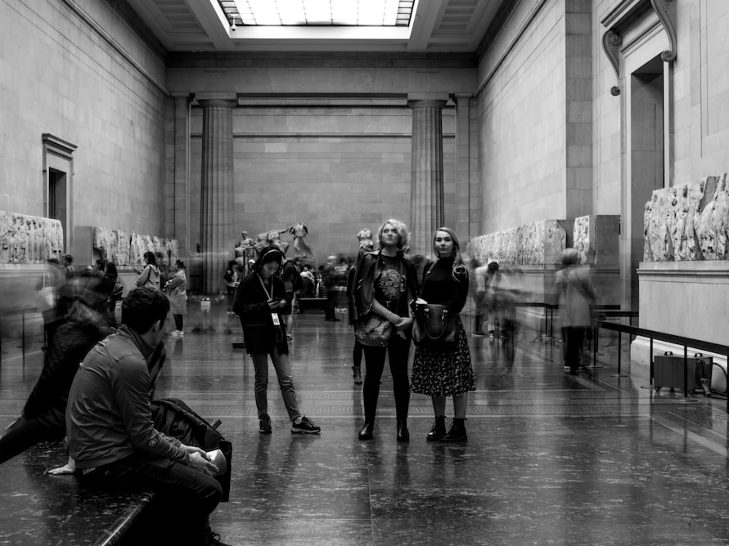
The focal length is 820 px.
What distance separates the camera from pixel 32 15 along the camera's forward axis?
57.9 feet

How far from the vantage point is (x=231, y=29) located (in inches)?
1094

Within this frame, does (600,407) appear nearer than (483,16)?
Yes

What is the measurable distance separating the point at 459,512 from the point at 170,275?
67.2 ft

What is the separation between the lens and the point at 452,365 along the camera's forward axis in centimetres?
651

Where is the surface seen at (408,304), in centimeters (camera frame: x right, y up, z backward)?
(36, -26, -668)

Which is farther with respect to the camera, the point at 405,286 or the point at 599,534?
the point at 405,286

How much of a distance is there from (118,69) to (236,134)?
30.9 feet

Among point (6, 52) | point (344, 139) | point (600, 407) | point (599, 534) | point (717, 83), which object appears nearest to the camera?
point (599, 534)

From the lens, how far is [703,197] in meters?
9.95

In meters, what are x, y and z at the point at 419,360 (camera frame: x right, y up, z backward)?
(0.44, -0.70, -6.64)

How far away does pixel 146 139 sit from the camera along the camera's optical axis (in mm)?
27686

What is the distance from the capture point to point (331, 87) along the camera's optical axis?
98.0 feet

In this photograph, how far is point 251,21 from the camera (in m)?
27.8

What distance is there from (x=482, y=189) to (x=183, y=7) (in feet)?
40.0

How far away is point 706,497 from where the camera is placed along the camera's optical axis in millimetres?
4846

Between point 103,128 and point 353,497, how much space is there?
1999 cm

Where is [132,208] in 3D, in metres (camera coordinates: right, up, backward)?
(-7.26, 2.03, -25.87)

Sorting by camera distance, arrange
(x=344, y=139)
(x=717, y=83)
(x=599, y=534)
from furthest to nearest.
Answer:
(x=344, y=139), (x=717, y=83), (x=599, y=534)

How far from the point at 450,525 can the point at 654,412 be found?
406cm

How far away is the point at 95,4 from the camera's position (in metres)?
21.6

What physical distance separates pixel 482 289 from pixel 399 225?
9460 mm

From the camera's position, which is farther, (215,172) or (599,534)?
(215,172)
